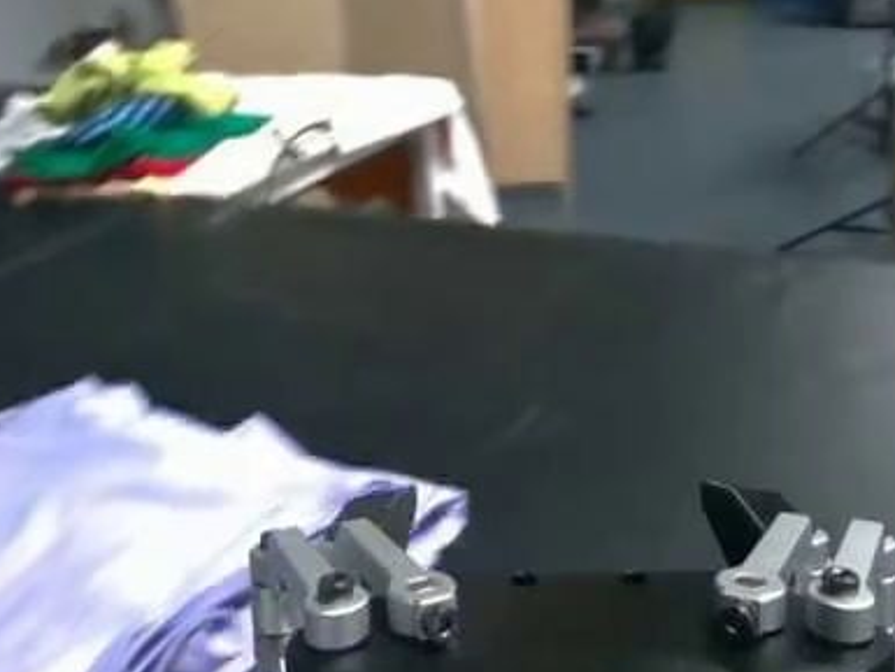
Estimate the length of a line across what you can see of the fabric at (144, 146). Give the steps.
Real size ~ 30.9 cm
Edges: (15, 170), (264, 124)
Size in pixels = sqrt((264 - 15)**2 + (170 - 124)**2) = 253 px
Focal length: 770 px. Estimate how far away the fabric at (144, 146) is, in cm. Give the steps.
Distance = focal length * real size / size in pixels = 770 * 30.9 / 253 = 94.0 cm
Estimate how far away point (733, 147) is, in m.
3.329
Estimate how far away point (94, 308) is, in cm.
63.0
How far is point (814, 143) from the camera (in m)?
3.184
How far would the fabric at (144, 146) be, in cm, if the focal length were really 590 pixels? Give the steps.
Distance = focal length * real size / size in pixels = 590 * 30.9 / 253 = 72.1 cm
